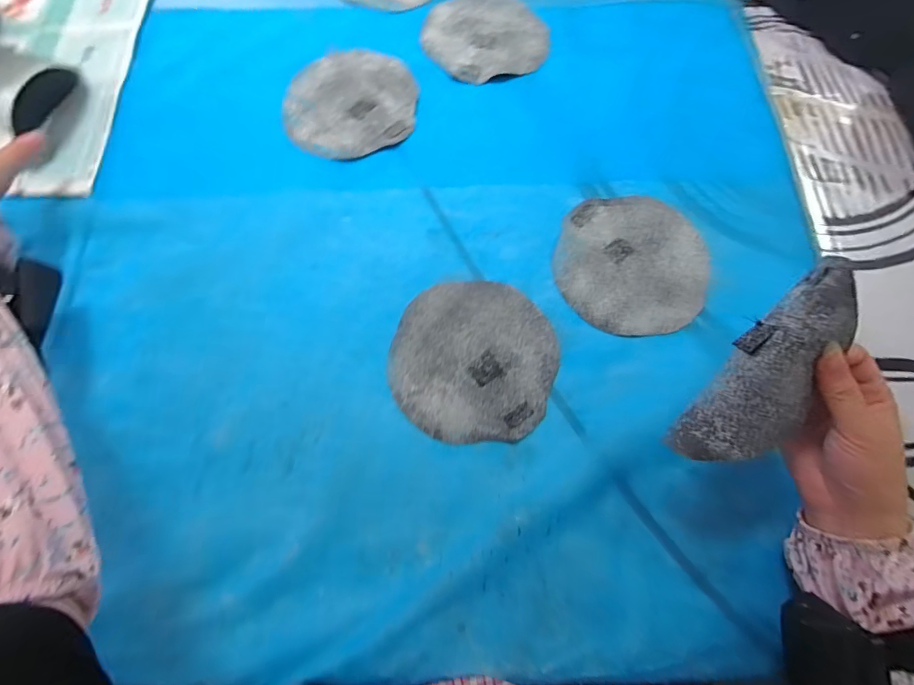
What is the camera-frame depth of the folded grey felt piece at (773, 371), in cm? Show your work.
Edges: (845, 260), (696, 461)
Physical size across the line of sight ~ 16.2 cm
Apparent size = sqrt((845 - 696)**2 + (461 - 260)**2) = 250 px
Focal length ~ 420 px
Depth = focal length * physical size / apparent size = 420 * 16.2 / 250 = 27.2 cm
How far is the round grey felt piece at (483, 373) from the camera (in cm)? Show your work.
Edges: (387, 362), (559, 362)
Physical size across the line of sight ~ 15.3 cm
Apparent size = 559 - 387 = 172 px
Depth = focal length * physical size / apparent size = 420 * 15.3 / 172 = 37.4 cm
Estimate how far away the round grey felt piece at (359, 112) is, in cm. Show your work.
Edges: (283, 104), (417, 104)
Physical size across the line of sight ~ 15.0 cm
Apparent size = 417 - 283 = 134 px
Depth = focal length * physical size / apparent size = 420 * 15.0 / 134 = 47.0 cm
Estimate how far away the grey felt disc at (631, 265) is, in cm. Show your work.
Edges: (552, 265), (710, 265)
Physical size across the line of sight ~ 15.6 cm
Apparent size = 710 - 552 = 158 px
Depth = focal length * physical size / apparent size = 420 * 15.6 / 158 = 41.5 cm
